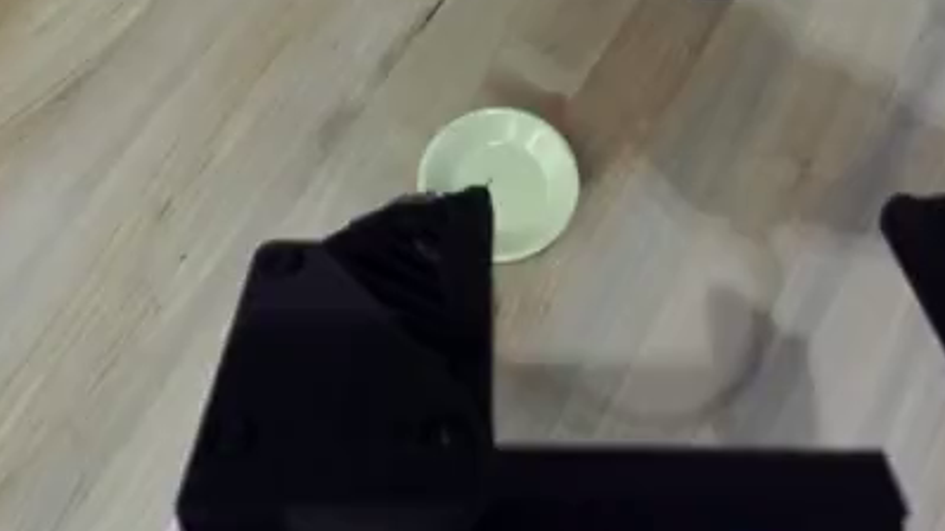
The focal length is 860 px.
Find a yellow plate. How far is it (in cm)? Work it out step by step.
Position in the image: (498, 152)
Endpoints: (451, 124), (562, 231)
Span in the image = √((562 - 451)² + (231 - 124)²) = 154 px
Real span ≈ 7.8 cm
Depth = focal length · real span / span in the image = 860 · 7.8 / 154 = 43.6 cm
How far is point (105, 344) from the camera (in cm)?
41.2
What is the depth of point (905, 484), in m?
0.387
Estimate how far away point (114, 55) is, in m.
0.463
